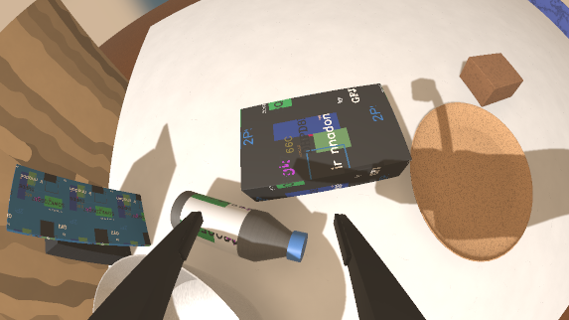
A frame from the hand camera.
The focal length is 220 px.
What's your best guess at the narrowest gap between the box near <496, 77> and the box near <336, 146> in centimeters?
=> 19 cm.
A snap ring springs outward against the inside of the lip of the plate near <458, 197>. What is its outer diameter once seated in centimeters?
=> 21 cm.
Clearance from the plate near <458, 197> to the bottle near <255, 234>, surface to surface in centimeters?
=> 12 cm.
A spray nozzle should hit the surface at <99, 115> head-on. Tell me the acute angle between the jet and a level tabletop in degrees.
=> 0°.
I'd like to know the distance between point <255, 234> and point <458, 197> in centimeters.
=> 24 cm.
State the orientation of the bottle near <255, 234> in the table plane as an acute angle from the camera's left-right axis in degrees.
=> 15°.
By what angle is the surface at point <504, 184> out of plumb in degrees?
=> 90°.
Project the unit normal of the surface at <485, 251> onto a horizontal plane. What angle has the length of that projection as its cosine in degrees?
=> 67°.
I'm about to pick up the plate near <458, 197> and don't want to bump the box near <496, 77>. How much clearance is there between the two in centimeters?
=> 2 cm.
